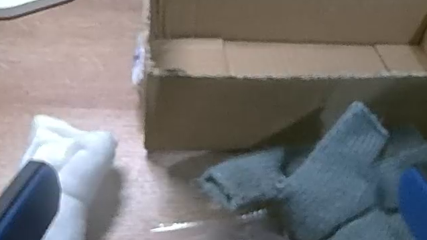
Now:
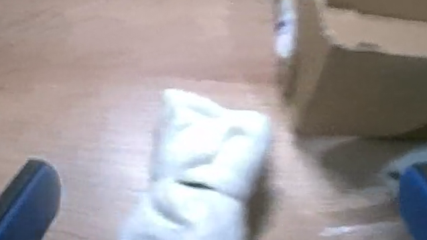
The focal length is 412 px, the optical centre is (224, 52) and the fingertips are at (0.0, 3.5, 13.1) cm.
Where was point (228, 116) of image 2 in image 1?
[80, 136]
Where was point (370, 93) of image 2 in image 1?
[202, 112]
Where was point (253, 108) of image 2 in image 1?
[108, 129]
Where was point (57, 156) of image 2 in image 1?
out of view
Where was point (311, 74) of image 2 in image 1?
[144, 98]
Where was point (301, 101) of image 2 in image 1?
[144, 121]
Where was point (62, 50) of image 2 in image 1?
out of view
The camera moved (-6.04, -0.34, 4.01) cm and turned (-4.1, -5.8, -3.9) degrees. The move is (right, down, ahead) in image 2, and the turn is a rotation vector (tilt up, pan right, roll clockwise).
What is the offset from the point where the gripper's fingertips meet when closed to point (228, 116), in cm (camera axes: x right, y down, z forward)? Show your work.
Same point in image 1: (80, 136)
Lens distortion: too large to triangulate
Estimated depth ≈ 17.5 cm
Right of the camera = (x - centre x) × depth / focal length = (228 - 224) × 17.5 / 412 = 0.2 cm
Down from the camera = (y - centre y) × depth / focal length = (116 - 52) × 17.5 / 412 = 2.7 cm
Offset = (right, down, depth) - fingertips = (0.2, 2.7, 17.5) - (0.0, 3.5, 13.1) = (0.2, -0.8, 4.4) cm
Would closing now pinch that exact spot? no
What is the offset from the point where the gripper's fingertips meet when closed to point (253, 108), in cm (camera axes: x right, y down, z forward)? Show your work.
Same point in image 1: (108, 129)
Lens distortion: small
Without the rotation = (108, 129) rotated by (4.1, 5.8, 3.9) degrees = (149, 91)
Disparity in x = 149 - 253 = -104 px
Pixels from centre = 149 - 224 = -75 px
Depth = (focal length × move right - pixels from centre × move ahead) / disparity = (412 × (-6.04) - (-75) × 4.01) / (-104) = (-2488.48 - (-300.75)) / (-104) = -2187.73 / (-104) = 21.0 cm
Right of the camera = (x - centre x) × depth / focal length = (253 - 224) × 21.0 / 412 = 1.5 cm
Down from the camera = (y - centre y) × depth / focal length = (108 - 52) × 21.0 / 412 = 2.9 cm
Offset = (right, down, depth) - fingertips = (1.5, 2.9, 21.0) - (0.0, 3.5, 13.1) = (1.5, -0.6, 7.9) cm
Would closing now pinch that exact spot? no
